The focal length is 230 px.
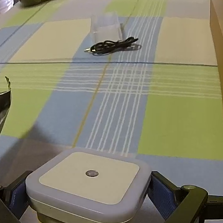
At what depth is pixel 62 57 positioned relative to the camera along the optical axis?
0.424m

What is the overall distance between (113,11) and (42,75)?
0.261m

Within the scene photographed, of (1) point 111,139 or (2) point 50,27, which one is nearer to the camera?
(1) point 111,139

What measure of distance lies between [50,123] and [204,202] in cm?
25.9

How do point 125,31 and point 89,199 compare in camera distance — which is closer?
point 89,199

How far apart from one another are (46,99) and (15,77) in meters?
0.103

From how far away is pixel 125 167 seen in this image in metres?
0.129

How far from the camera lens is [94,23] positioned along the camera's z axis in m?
0.501

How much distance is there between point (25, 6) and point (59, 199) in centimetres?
73.8

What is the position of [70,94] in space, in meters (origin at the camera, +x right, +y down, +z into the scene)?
(-0.061, -0.026, 0.347)

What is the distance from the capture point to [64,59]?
418 mm

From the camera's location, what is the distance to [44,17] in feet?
1.902

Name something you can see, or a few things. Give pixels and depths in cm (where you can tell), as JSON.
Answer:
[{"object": "clear plastic case", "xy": [105, 25]}, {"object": "coiled black audio cable", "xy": [111, 46]}, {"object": "square white night light", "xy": [90, 184], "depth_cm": 11.1}]

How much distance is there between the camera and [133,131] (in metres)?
0.282

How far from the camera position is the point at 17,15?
63.5cm

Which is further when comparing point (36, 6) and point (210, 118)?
point (36, 6)

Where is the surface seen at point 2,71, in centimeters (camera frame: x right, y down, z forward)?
(-21.5, -8.2, 43.0)

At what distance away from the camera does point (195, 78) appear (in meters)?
0.333
